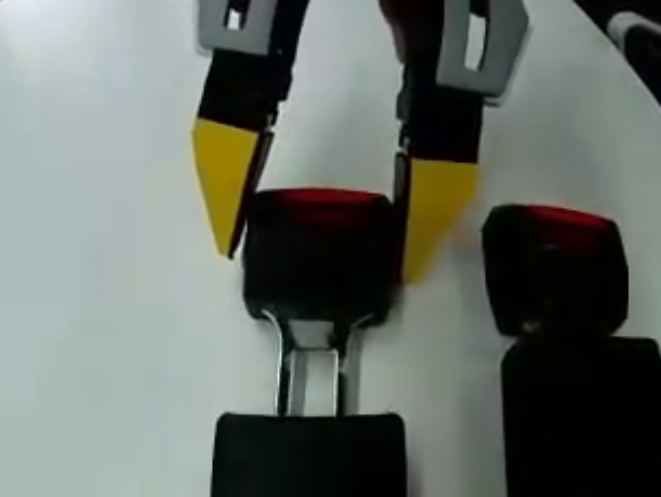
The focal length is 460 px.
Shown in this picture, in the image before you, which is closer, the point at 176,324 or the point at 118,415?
the point at 118,415

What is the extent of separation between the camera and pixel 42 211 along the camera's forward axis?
19.7cm

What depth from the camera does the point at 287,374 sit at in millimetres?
141

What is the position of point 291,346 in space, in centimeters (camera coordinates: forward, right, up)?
(14.7, -1.3, -3.2)

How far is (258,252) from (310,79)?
0.473 ft

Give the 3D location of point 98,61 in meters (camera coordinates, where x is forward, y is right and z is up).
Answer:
(0.291, -0.167, 0.147)

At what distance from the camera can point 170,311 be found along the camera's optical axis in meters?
0.160

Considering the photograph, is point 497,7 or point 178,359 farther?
point 178,359

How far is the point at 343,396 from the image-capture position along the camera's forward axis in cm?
13.7

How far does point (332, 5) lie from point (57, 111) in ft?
0.695

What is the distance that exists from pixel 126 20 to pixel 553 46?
1.123 feet

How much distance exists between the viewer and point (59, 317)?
16.0cm

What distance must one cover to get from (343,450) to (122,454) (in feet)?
0.266

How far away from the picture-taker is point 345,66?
10.15 inches

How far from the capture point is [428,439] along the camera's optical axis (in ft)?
0.428

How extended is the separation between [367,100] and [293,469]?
0.193 m

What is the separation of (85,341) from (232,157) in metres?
0.089

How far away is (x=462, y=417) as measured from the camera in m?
0.135

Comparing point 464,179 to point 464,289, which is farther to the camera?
point 464,289

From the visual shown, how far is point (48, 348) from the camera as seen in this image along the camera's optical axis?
0.152 meters

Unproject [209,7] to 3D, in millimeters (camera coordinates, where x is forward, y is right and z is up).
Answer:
(126, -36, 77)
